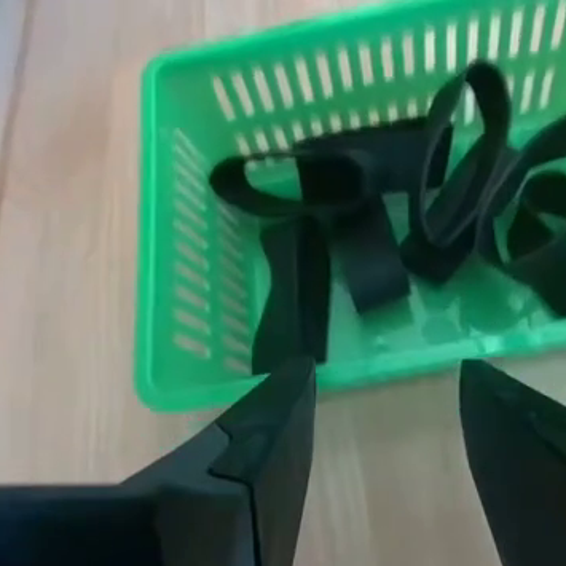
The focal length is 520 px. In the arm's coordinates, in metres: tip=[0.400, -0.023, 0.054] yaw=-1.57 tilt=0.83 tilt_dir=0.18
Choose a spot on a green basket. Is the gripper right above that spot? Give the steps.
Green basket: pixel (346, 70)
Going straight down, the gripper lands at: (395, 378)
Error right in the picture ≈ -0.013 m
Error up in the picture ≈ 0.108 m
Picture right, in the arm's axes = (cos(yaw), sin(yaw)) = (cos(-1.57), sin(-1.57)) = (0.001, -1.000)
Picture up, in the arm's axes = (-sin(yaw), cos(yaw)) = (1.000, 0.001)
Move = error right · picture right + error up · picture up = -0.013 · (0.001, -1.000) + 0.108 · (1.000, 0.001) = (0.108, 0.013) m
Target = tip + move = (0.400, -0.023) + (0.108, 0.013) = (0.508, -0.010) m
Length of the move = √(0.108² + 0.013²) = 0.109 m
Lined up (within 0.02 m)? 0.109 ≥ 0.02, so no
